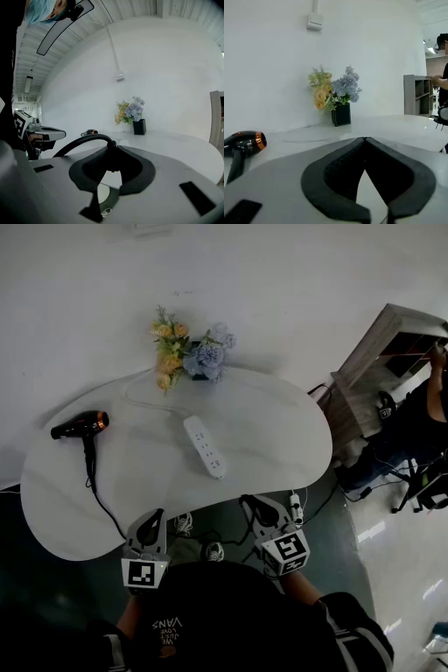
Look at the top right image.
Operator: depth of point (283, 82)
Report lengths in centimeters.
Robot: Depth: 53.5 centimeters.
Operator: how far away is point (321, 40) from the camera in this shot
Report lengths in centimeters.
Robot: Close to 56.8 centimeters.
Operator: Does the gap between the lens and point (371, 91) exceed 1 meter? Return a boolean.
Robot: false
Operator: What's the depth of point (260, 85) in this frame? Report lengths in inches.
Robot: Somewhere near 19.3 inches.
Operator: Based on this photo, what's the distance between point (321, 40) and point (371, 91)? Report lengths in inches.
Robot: 20.9 inches
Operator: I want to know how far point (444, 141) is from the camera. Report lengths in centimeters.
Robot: It's about 30.0 centimeters away.
